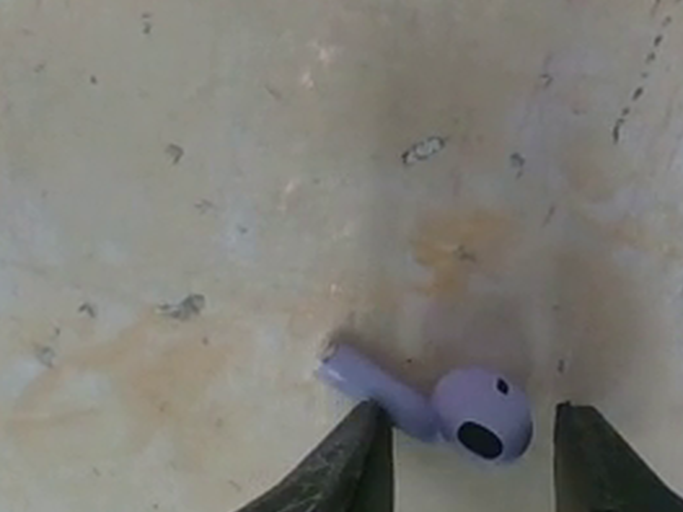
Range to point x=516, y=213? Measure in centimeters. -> 14.1
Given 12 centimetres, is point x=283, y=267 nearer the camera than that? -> No.
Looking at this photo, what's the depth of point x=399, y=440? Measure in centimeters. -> 15.4
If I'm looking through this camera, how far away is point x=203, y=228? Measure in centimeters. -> 15.0
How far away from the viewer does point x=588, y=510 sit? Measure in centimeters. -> 9.9
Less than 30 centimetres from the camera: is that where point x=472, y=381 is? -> Yes.
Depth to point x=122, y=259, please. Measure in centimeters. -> 15.4
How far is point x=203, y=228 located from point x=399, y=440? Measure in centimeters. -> 4.3
